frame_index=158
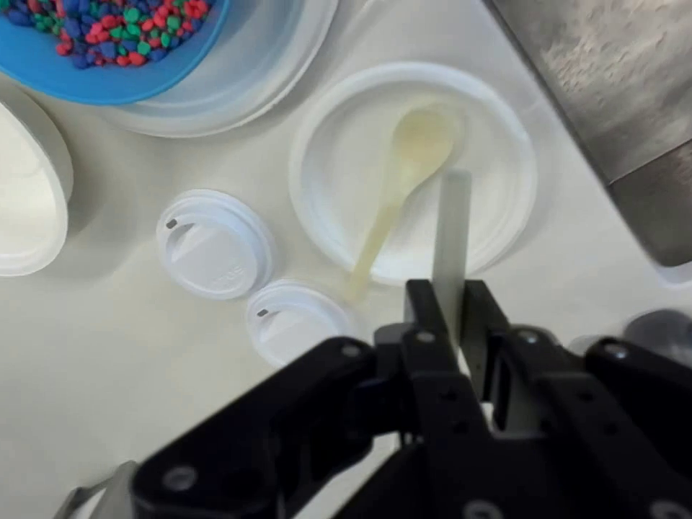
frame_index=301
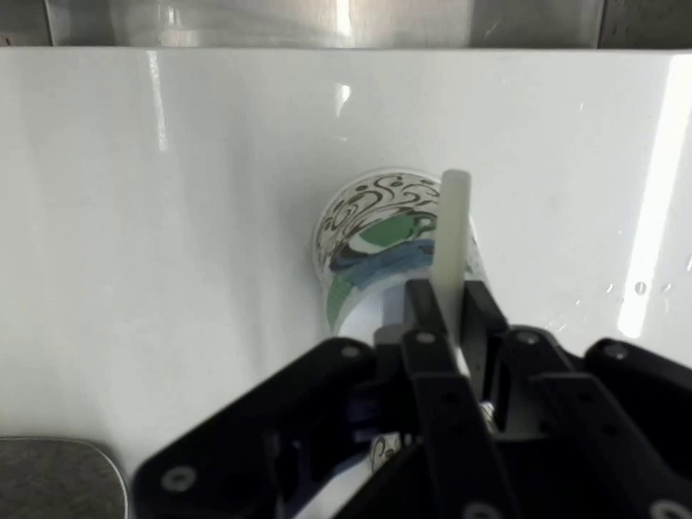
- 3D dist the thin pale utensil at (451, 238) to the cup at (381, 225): 6.1 cm
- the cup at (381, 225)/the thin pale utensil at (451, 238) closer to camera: The thin pale utensil
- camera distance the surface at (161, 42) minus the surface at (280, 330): 9.8 cm
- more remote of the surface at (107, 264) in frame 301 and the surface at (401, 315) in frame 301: The surface at (107, 264) in frame 301
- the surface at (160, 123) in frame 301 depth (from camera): 27.0 cm
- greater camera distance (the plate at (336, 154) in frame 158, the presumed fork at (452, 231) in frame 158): The plate
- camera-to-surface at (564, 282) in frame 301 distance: 30.0 cm
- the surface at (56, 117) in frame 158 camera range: 35.3 cm
